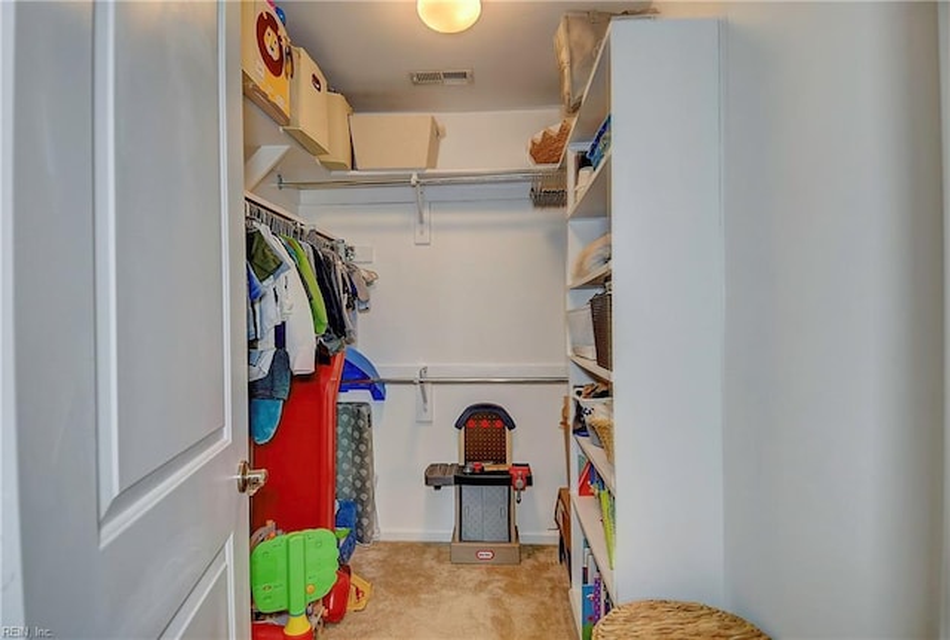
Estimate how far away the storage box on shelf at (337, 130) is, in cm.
241.2
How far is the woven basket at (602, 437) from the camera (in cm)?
140.2
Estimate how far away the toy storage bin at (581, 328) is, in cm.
190.6
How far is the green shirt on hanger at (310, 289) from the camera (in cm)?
188.0
